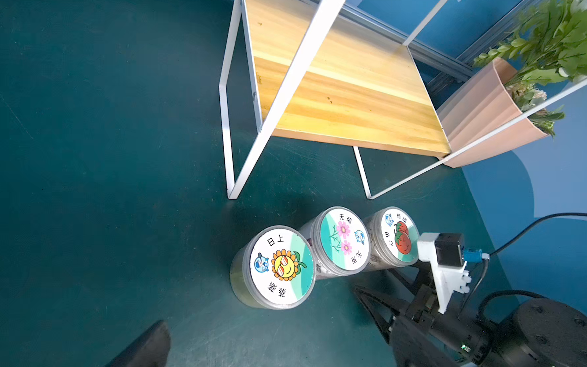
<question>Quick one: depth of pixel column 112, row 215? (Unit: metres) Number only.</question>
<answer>0.245</answer>
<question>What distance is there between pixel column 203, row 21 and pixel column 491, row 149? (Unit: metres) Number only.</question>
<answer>0.660</answer>
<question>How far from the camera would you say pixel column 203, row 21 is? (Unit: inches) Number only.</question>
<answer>16.4</answer>
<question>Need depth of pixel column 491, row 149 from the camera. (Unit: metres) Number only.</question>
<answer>0.533</answer>
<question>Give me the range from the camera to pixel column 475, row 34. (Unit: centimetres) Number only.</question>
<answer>64.9</answer>
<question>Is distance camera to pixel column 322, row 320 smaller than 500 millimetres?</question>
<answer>Yes</answer>
